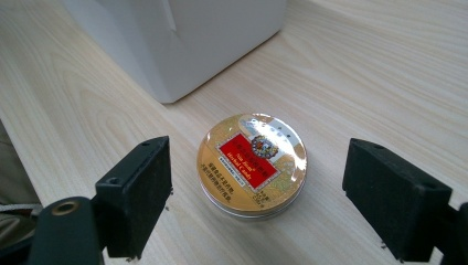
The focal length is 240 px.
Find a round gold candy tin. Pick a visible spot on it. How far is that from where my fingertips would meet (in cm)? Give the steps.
Where the fingertips would meet: at (252, 146), depth ~ 11.2 cm
Round gold candy tin: at (252, 158), depth ~ 15.3 cm
Ahead = object depth - fingertip depth = 15.3 - 11.2 = 4.1 cm
Right of the fingertips ~ 0.3 cm
Down from the fingertips ~ 1.0 cm
Straight-line distance = sqrt(ahead**2 + right**2 + down**2) = sqrt(4.1**2 + 0.3**2 + 1.0**2) = 4.2 cm
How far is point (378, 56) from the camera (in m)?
0.227
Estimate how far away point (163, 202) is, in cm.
9.2
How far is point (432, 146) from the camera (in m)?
0.173
